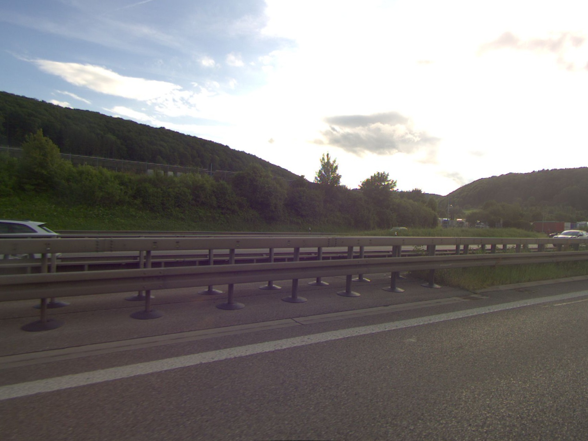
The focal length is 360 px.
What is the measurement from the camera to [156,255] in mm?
7272

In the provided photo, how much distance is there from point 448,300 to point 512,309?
3.66 ft

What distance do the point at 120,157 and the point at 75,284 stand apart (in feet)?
138

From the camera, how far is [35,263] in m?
5.99

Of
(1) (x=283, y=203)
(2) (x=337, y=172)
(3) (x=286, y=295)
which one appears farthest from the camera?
(2) (x=337, y=172)

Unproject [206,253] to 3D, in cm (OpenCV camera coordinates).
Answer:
(-180, 66, 748)

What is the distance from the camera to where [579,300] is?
7455 mm

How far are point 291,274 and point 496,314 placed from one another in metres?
3.62

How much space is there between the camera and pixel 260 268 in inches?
248

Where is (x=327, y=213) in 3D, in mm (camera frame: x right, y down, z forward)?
(4972, -989, 52514)

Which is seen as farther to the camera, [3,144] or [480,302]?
[3,144]

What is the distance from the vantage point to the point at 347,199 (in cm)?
5513

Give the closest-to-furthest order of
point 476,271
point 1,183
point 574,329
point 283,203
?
point 574,329
point 476,271
point 1,183
point 283,203

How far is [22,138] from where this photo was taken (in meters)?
32.3

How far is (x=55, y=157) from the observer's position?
33.5 metres

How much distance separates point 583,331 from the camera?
17.3 feet

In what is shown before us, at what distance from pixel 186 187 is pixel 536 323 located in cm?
3762

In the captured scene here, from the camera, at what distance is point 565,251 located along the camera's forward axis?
12095 millimetres

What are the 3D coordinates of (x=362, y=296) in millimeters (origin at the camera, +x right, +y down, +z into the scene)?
(1409, 1480, 7361)

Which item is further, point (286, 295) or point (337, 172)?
point (337, 172)

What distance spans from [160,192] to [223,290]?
110 ft

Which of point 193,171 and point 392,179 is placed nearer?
point 193,171

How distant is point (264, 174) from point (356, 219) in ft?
52.1
